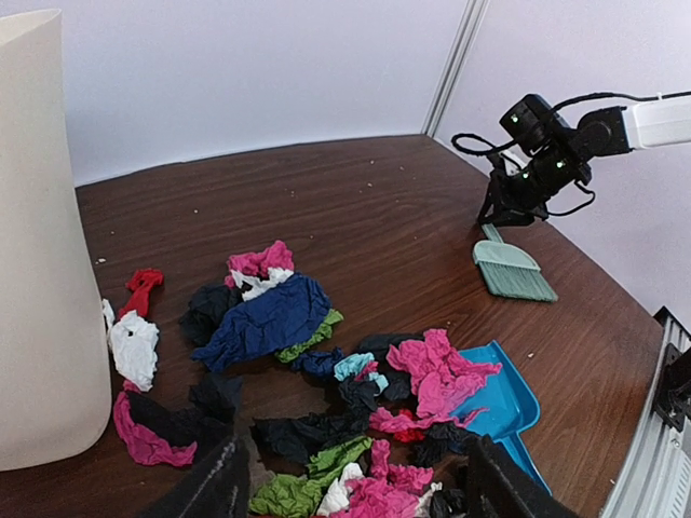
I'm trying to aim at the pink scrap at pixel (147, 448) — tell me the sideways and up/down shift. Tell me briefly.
About 6 inches to the left and 5 inches down.

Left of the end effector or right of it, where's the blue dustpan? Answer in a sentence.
It's right for the blue dustpan.

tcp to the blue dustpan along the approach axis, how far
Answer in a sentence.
The blue dustpan is 7 inches ahead.

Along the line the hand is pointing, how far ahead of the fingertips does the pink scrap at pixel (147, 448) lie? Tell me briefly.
About 3 inches, forward only.

